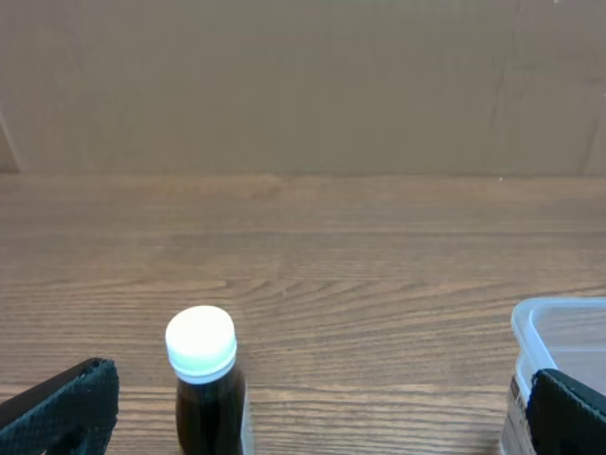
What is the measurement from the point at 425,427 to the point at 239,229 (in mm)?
292

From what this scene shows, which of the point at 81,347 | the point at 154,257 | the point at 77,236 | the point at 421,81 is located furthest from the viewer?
the point at 421,81

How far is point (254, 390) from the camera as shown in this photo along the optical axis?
0.30 m

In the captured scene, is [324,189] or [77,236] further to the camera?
[324,189]

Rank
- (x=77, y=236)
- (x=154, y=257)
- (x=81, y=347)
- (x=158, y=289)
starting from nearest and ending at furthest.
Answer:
(x=81, y=347) → (x=158, y=289) → (x=154, y=257) → (x=77, y=236)

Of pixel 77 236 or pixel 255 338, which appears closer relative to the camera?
pixel 255 338

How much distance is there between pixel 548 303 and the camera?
0.21m

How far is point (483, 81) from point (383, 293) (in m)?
0.33

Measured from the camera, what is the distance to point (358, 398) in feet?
0.94

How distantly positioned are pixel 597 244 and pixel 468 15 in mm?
299

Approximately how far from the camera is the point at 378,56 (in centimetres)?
52.9

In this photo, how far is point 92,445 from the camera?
0.286 ft

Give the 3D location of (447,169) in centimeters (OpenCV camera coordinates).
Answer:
(20.3, -8.1, 60.0)

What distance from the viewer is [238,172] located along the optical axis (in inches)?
24.16

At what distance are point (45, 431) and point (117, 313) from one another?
1.041 ft

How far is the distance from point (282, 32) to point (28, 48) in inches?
12.28

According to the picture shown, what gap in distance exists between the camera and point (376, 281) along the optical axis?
1.306ft

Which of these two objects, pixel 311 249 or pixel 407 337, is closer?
pixel 407 337

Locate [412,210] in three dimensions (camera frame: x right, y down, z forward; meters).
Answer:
(0.133, -0.020, 0.517)

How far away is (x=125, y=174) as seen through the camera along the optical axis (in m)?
0.62

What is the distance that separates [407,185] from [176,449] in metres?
0.43

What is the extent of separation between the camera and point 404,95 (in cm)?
55.1

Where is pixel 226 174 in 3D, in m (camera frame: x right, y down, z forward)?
(-0.107, -0.074, 0.615)
